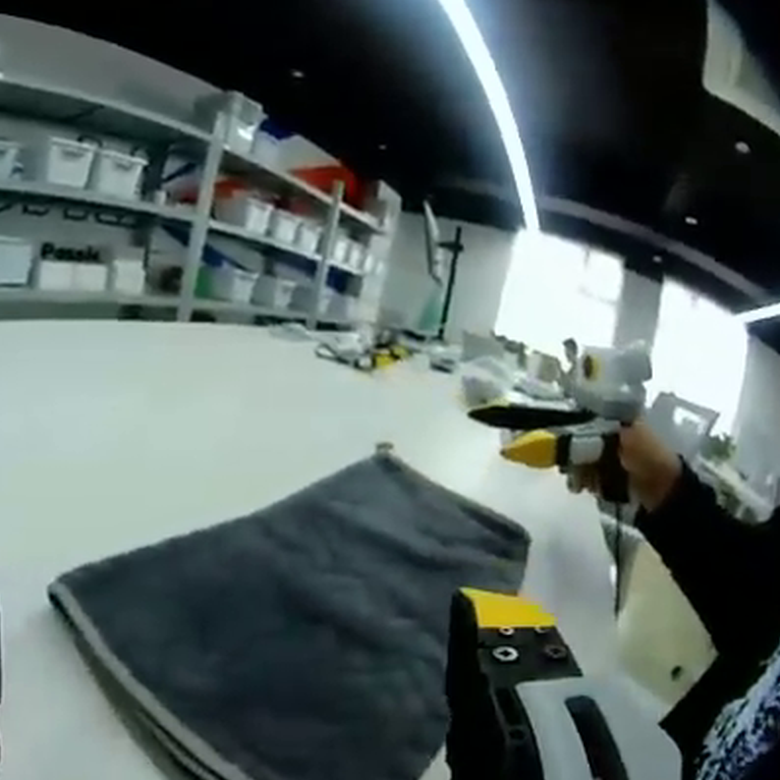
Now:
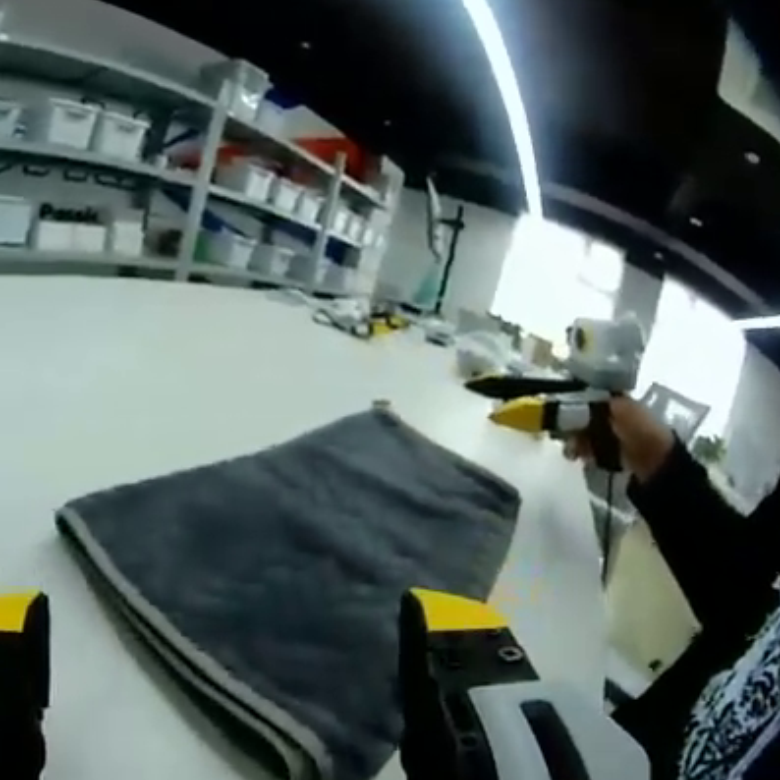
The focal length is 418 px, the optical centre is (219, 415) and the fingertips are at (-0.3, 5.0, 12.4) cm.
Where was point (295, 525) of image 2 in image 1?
[291, 592]
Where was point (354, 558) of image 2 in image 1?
[353, 624]
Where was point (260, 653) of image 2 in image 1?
[251, 732]
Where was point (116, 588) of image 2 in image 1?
[108, 668]
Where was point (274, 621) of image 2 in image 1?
[266, 698]
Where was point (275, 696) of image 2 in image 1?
[264, 777]
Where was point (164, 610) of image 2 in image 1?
[154, 690]
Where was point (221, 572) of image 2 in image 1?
[213, 648]
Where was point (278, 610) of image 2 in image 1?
[271, 685]
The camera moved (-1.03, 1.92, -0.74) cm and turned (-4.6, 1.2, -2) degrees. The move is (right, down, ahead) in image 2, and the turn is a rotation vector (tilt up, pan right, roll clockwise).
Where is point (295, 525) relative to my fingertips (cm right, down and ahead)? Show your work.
Same point in image 1: (291, 592)
Lens distortion: too large to triangulate
Depth by eye ~ 22.8 cm
Right of the camera ~ 4.3 cm
Down from the camera ~ 6.2 cm
From the fingertips = (right, down, depth) - fingertips = (4.3, 6.2, 22.8) - (-0.3, 5.0, 12.4) = (4.6, 1.2, 10.4) cm
If I closed now, would that point be between the fingertips? no
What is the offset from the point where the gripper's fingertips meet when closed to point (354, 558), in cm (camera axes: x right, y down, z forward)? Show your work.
Same point in image 1: (353, 624)
Lens distortion: too large to triangulate
Depth by eye ~ 20.9 cm
Right of the camera ~ 7.3 cm
Down from the camera ~ 7.8 cm
From the fingertips = (right, down, depth) - fingertips = (7.3, 7.8, 20.9) - (-0.3, 5.0, 12.4) = (7.6, 2.8, 8.5) cm
If I closed now, would that point be between the fingertips? no
